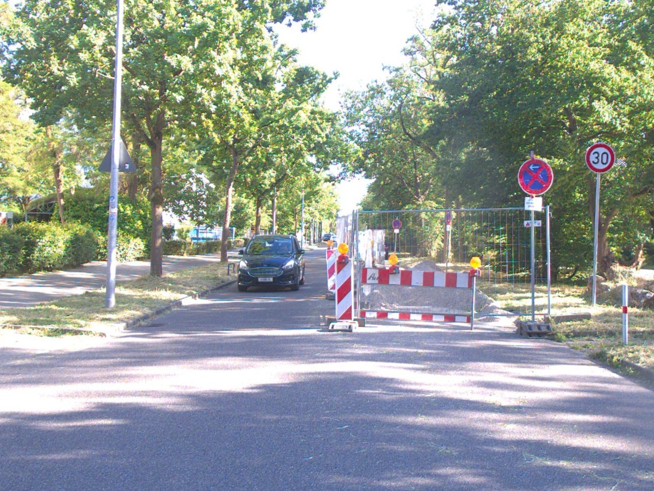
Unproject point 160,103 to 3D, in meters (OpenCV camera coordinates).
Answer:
(-4.79, -3.89, 21.91)

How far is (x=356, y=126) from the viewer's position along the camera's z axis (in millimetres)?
52224

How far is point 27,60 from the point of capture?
2119 cm

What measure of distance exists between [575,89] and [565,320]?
323 inches

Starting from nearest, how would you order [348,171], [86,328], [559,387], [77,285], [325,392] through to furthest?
[325,392], [559,387], [86,328], [77,285], [348,171]

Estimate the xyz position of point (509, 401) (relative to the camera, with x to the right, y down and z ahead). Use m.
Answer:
(1.77, 1.44, 7.38)

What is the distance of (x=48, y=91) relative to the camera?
23.4m

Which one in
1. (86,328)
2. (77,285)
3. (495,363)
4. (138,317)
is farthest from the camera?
(77,285)

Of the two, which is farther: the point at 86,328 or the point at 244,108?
the point at 244,108

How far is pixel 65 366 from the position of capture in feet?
32.2

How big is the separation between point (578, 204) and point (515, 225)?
7.02ft

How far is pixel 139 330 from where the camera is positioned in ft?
44.8

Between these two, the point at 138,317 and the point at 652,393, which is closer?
the point at 652,393

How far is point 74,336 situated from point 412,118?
1405 inches

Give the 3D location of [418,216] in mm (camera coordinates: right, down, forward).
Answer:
(6930, -2104, 57878)

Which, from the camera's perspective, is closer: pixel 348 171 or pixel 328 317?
pixel 328 317

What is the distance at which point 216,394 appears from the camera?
758cm

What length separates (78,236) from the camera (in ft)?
94.7

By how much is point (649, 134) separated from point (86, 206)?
990 inches

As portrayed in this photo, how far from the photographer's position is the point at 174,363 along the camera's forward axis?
965 centimetres

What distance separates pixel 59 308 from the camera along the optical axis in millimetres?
15548

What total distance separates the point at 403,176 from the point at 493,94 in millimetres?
37763

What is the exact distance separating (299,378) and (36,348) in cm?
484
